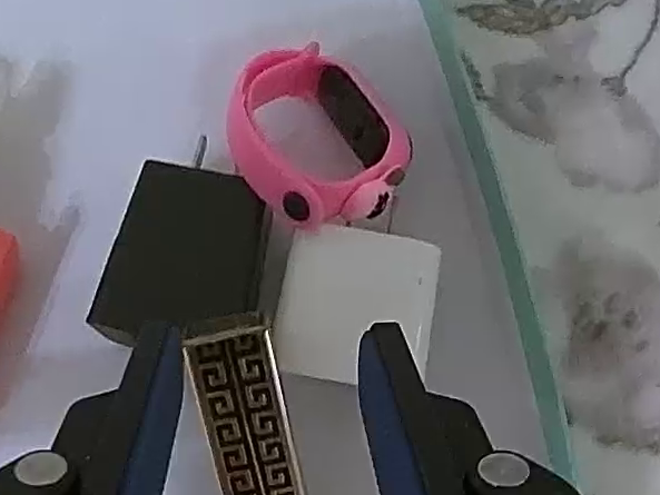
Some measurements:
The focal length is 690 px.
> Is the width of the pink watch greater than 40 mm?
yes
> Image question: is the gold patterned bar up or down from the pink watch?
down
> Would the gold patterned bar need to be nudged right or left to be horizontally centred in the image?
right
